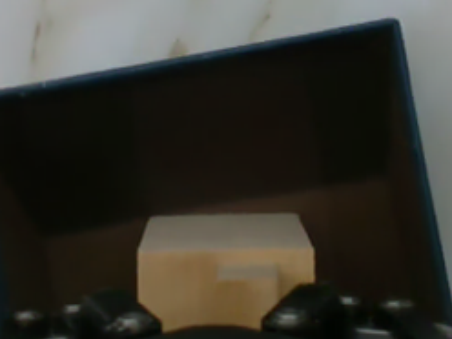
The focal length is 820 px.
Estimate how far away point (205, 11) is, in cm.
33.1
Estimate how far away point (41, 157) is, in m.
0.329
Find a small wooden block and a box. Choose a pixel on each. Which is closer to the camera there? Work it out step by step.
Small wooden block: pixel (223, 263), depth: about 26.9 cm
Box: pixel (267, 126), depth: about 32.9 cm
Compare the depths: 26.9 < 32.9
Answer: small wooden block
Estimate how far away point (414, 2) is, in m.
0.330
